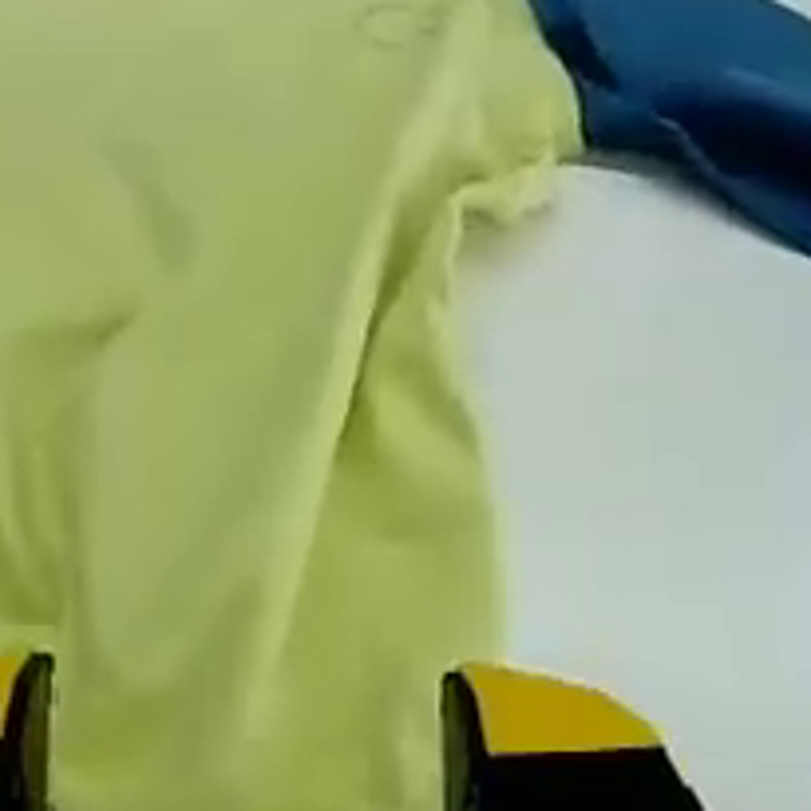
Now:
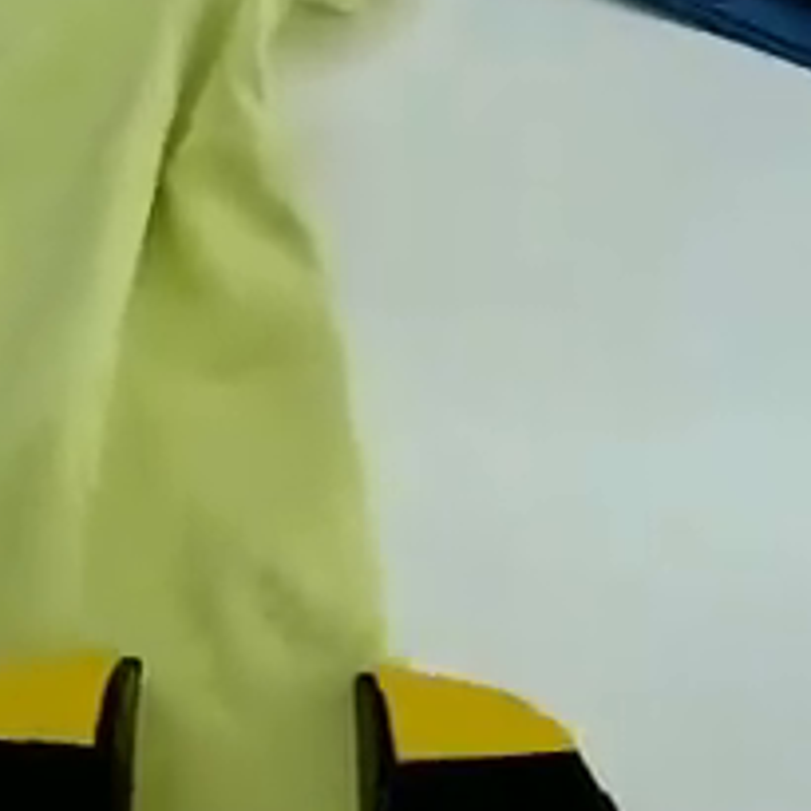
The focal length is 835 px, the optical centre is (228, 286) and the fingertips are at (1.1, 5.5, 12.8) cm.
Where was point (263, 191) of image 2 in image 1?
[439, 389]
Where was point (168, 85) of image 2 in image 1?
[369, 293]
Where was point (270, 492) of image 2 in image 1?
[433, 631]
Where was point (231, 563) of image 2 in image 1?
[397, 691]
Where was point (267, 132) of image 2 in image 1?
[445, 336]
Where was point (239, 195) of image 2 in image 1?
[418, 390]
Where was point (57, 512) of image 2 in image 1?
[253, 649]
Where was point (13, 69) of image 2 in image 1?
[216, 242]
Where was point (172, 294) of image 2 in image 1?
[356, 470]
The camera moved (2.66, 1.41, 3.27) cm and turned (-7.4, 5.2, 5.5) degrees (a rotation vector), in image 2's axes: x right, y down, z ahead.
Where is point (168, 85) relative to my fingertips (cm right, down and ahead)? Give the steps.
In image 1: (369, 293)
Lens distortion: small
Without the rotation = (369, 293) rotated by (7.4, -5.2, -5.5) degrees = (288, 175)
Disparity in x = 288 - 168 = 120 px
Pixels from centre = 288 - 228 = 60 px
Depth = (focal length × move right - pixels from centre × move ahead) / disparity = (835 × 2.66 - 60 × 3.27) / 120 = (2221.1 - 196.2) / 120 = 2024.9 / 120 = 16.9 cm
Right of the camera ≈ -1.2 cm
Down from the camera ≈ -4.2 cm
From the fingertips = (right, down, depth) - fingertips = (-1.2, -4.2, 16.9) - (1.1, 5.5, 12.8) = (-2.3, -9.7, 4.1) cm
Is that point where the fingertips would close? no
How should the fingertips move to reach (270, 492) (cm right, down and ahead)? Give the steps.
In image 1: (433, 631)
Lens distortion: too large to triangulate
Depth ≈ 13.9 cm
Right of the camera = (x - centre x) × depth / focal length = (270 - 228) × 13.9 / 835 = 0.7 cm
Down from the camera = (y - centre y) × depth / focal length = (492 - 286) × 13.9 / 835 = 3.4 cm
From the fingertips = (right, down, depth) - fingertips = (0.7, 3.4, 13.9) - (1.1, 5.5, 12.8) = (-0.4, -2.1, 1.1) cm
Is that point where the fingertips would close? no
